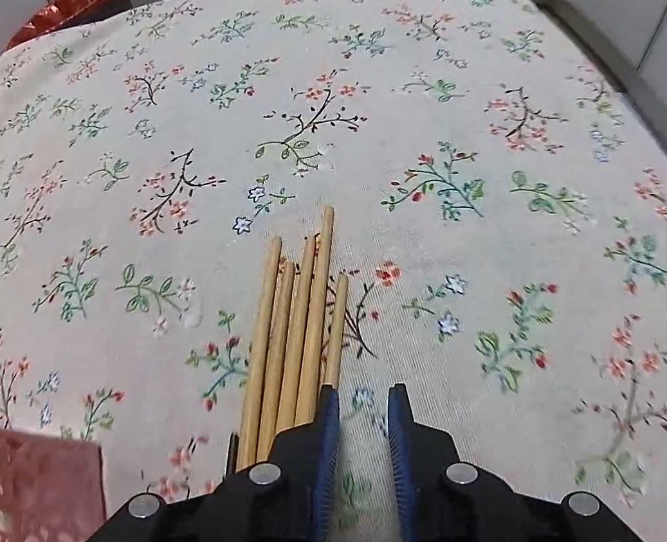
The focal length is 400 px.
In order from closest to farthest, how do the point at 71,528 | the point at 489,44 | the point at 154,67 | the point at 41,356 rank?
1. the point at 71,528
2. the point at 41,356
3. the point at 489,44
4. the point at 154,67

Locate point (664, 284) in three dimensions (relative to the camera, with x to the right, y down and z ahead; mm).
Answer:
(164, 3, 147)

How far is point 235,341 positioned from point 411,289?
0.251 ft

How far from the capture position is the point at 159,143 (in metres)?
0.212

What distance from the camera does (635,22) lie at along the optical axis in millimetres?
500

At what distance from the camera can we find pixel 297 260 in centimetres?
17.2

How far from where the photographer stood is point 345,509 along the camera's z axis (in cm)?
12.7

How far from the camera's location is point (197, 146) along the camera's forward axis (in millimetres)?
207

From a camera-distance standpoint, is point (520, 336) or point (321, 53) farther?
point (321, 53)

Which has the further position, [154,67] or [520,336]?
[154,67]

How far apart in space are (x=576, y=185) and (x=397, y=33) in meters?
0.157

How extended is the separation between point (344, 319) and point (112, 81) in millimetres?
264

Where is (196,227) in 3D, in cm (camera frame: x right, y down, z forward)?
(-6.7, -2.2, 18.4)

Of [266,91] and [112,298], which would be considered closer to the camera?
[112,298]

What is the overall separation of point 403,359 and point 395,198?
0.074m

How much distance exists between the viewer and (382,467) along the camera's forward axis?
133 mm

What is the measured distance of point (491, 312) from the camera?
0.154m

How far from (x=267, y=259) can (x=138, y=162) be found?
0.110 metres

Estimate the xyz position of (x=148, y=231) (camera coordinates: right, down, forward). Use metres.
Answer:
(-0.094, -0.022, 0.187)

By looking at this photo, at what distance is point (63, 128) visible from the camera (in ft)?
0.775

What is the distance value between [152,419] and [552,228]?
200 millimetres

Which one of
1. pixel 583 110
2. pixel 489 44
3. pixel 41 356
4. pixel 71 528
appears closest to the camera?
pixel 71 528

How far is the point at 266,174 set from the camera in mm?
193
